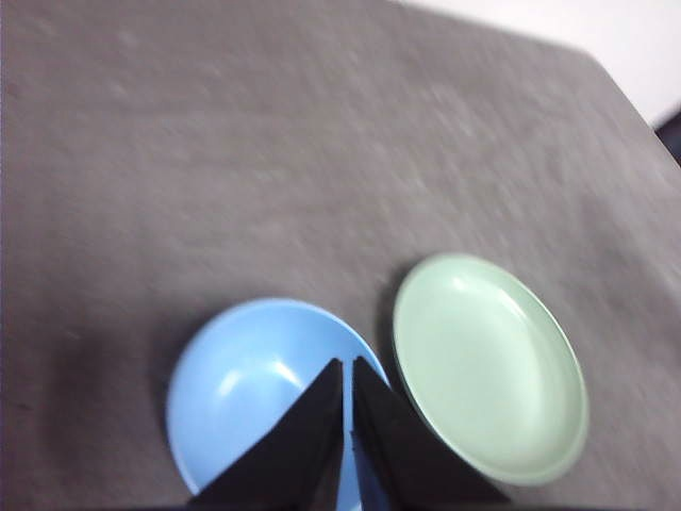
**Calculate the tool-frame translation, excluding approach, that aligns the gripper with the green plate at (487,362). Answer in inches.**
right: 4.9; down: 6.8

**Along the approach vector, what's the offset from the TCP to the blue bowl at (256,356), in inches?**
7.2

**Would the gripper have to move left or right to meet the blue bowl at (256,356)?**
left

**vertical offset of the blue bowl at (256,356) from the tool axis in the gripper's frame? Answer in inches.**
down: 4.3

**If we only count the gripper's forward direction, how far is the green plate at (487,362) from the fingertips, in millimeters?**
271

